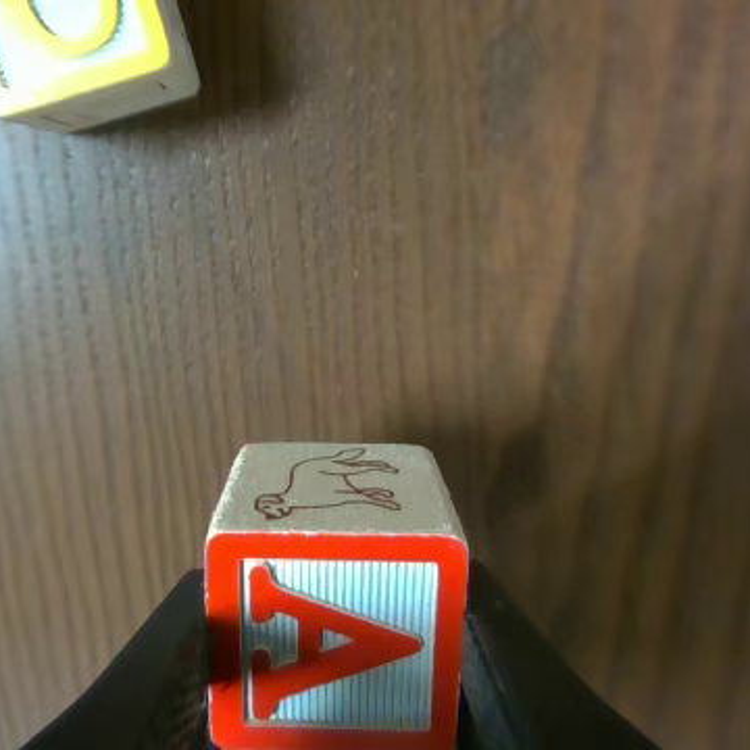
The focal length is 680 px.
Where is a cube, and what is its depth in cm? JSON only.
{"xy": [336, 548], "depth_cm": 7.3}
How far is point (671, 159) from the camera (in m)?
0.13
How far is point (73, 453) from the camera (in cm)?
14.5
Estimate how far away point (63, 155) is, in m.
0.13
